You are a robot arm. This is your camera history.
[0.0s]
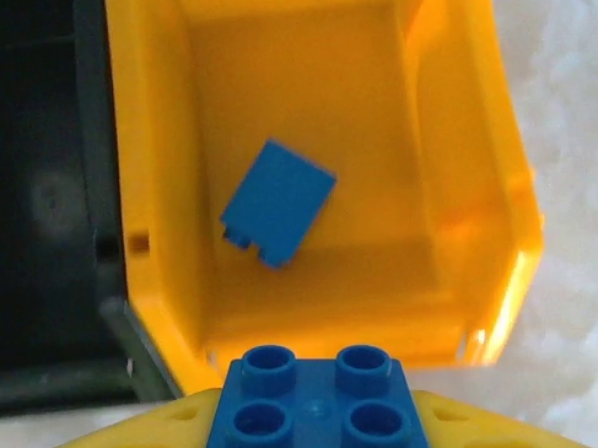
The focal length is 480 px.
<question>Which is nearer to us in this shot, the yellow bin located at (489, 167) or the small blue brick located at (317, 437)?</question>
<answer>The small blue brick is nearer the lens.</answer>
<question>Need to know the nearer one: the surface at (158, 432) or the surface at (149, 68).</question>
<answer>The surface at (158, 432) is in front.</answer>
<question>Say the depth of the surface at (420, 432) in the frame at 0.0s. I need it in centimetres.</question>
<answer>Somewhere near 6.7 centimeters.</answer>
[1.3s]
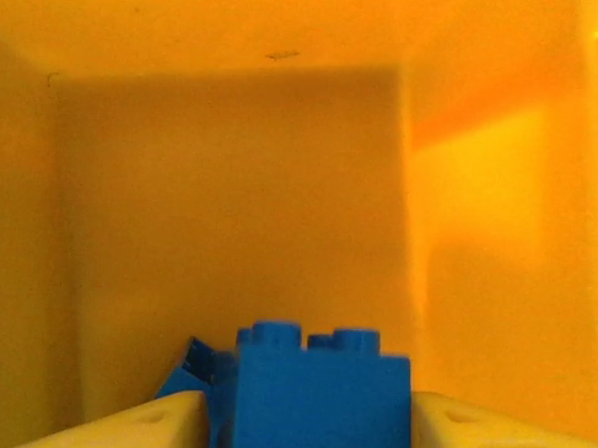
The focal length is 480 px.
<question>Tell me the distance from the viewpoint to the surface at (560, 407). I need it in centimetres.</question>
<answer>About 8.5 centimeters.</answer>
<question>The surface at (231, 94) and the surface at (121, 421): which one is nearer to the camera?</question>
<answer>The surface at (121, 421) is closer.</answer>
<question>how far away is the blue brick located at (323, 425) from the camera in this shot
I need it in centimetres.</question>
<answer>Looks like 7.8 centimeters.</answer>
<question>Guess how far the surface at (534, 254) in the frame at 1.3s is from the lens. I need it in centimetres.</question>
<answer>Maybe 9.0 centimeters.</answer>
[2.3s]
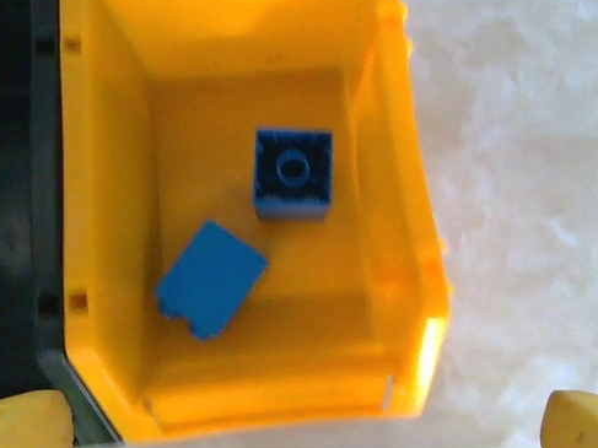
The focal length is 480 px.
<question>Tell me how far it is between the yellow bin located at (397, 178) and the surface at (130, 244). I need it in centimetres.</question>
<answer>I'd say 10.5 centimeters.</answer>
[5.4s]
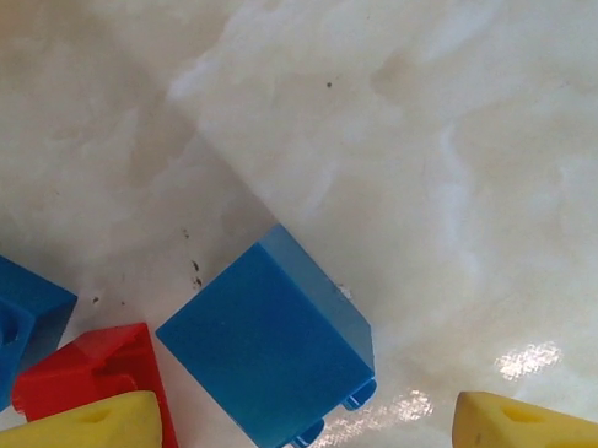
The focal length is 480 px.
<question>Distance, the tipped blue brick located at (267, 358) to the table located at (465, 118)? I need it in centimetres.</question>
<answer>Looks like 7.7 centimeters.</answer>
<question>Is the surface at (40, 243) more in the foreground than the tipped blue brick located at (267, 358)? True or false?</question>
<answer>false</answer>
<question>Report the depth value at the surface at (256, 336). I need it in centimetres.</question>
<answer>Depth: 10.4 centimeters.</answer>
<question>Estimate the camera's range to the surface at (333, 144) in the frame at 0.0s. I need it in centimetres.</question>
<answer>22.1 centimeters from the camera.</answer>
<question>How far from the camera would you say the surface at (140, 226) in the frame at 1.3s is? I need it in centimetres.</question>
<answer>Looks like 13.3 centimeters.</answer>
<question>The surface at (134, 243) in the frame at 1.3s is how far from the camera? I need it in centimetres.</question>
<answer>Close to 13.3 centimeters.</answer>
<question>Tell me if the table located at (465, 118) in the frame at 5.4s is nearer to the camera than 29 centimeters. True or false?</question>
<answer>true</answer>
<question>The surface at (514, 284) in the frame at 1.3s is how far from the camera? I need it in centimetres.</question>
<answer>Somewhere near 9.7 centimeters.</answer>
